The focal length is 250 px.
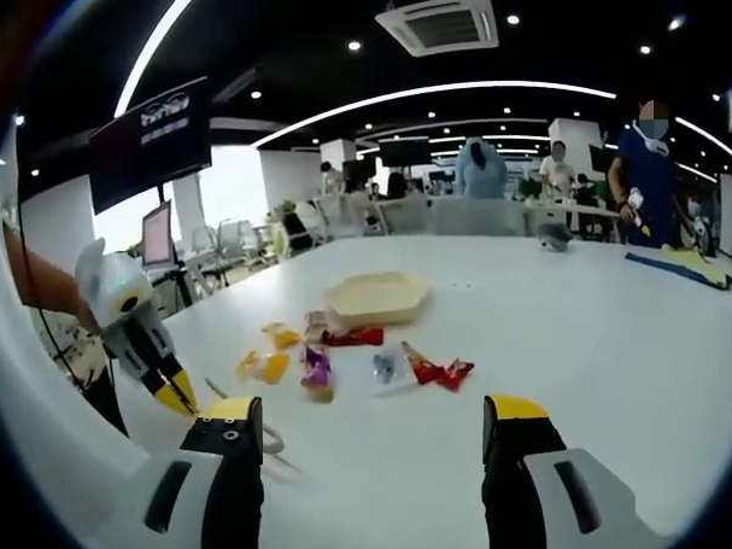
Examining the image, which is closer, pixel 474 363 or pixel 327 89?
pixel 474 363

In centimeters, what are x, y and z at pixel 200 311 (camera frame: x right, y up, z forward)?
(-45.3, -9.9, 58.8)

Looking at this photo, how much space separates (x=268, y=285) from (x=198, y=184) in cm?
479.1

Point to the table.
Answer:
[622, 331]

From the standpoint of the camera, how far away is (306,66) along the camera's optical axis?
8.418 ft

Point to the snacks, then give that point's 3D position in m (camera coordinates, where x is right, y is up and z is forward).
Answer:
(315, 369), at (-0.062, -0.115, 0.290)

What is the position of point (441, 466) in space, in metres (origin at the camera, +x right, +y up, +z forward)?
(0.064, -0.164, 0.166)

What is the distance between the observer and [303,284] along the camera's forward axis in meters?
0.690

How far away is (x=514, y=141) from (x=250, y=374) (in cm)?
711.6

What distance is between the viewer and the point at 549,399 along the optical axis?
0.198 meters

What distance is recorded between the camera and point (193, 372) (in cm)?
33.0

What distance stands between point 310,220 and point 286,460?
3.513 metres

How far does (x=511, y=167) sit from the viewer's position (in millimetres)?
5150

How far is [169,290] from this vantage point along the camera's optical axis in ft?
6.139

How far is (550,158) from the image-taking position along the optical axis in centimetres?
286.1

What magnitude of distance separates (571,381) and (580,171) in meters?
5.570

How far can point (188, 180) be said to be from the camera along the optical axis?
3.809 meters

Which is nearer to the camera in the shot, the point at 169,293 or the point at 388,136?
the point at 169,293

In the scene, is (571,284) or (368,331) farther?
(571,284)
